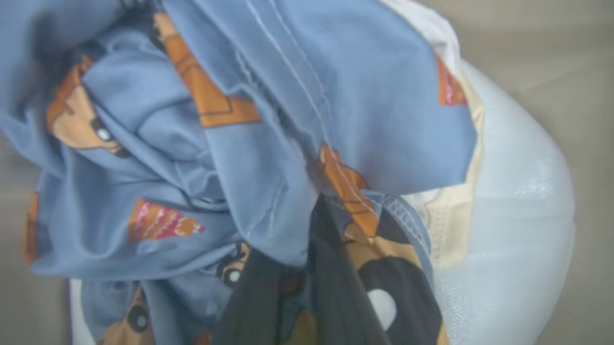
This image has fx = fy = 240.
Q1. what depth is pixel <537, 187> at
[cm] Reply in plain English.
A1. In camera coordinates, pixel <537, 187> has a depth of 18.0cm.

Q2. Say how far pixel <537, 187> is from pixel <532, 204>. [cm] Reply in plain English.
A2. Straight-line distance, pixel <537, 187> to pixel <532, 204>: 1.4cm.

Q3. Distance of pixel <532, 204> from the lens, in cm? Reply in plain English.
A3. The z-distance from the camera to pixel <532, 204> is 18.0cm.

